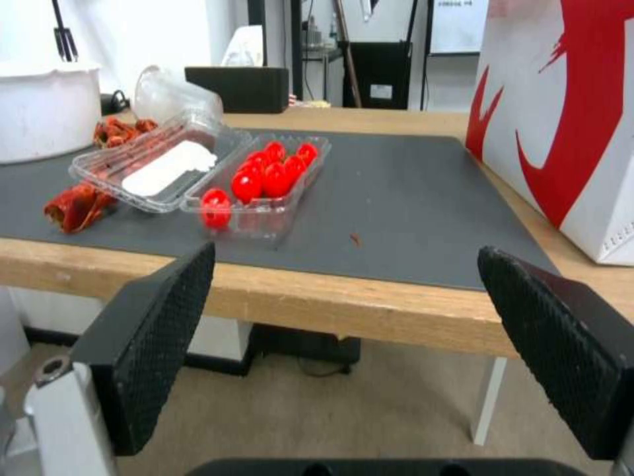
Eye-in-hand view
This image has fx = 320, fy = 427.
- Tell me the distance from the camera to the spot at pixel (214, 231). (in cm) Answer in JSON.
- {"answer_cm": 28.7}
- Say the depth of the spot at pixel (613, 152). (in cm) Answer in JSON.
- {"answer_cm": 22.9}
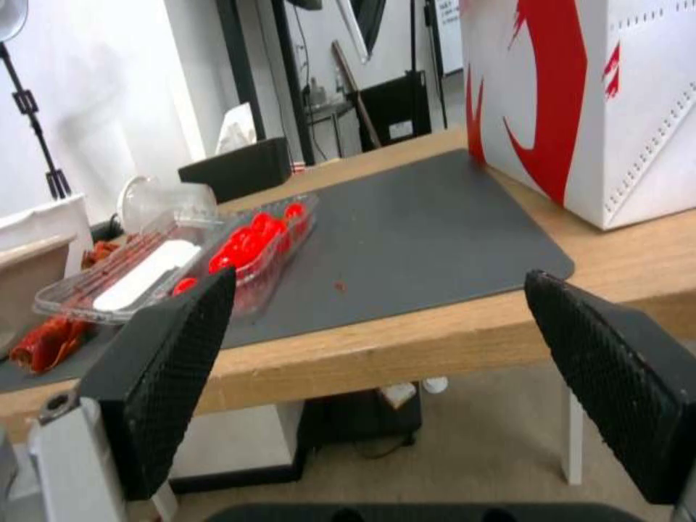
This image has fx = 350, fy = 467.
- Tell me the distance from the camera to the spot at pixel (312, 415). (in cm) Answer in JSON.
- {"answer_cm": 126.6}
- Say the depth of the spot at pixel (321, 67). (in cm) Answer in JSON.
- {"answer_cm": 264.8}
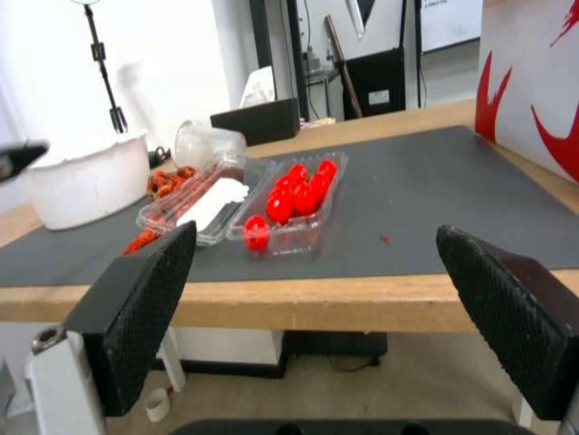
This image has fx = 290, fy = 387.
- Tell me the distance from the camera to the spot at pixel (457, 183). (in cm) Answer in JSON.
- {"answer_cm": 34.1}
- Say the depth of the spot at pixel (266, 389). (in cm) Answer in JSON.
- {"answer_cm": 114.5}
